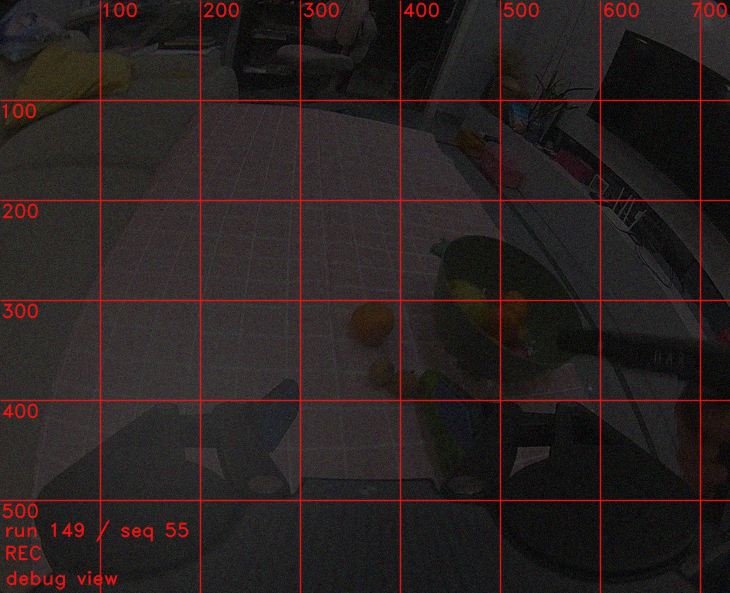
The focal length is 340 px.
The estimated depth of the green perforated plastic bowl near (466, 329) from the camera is 318 millimetres.
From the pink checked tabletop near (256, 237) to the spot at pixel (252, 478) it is 402 millimetres.
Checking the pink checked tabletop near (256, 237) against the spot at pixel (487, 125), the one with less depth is the pink checked tabletop near (256, 237).
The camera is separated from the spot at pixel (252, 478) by 61 millimetres.
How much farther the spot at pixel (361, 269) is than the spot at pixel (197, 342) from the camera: 131 millimetres.
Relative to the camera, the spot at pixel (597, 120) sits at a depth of 1446 millimetres.
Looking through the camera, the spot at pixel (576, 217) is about 1549 millimetres away.
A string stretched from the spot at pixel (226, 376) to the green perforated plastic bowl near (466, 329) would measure 230 millimetres.
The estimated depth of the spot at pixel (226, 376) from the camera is 291 millimetres.
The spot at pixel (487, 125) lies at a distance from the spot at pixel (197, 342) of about 2649 millimetres.
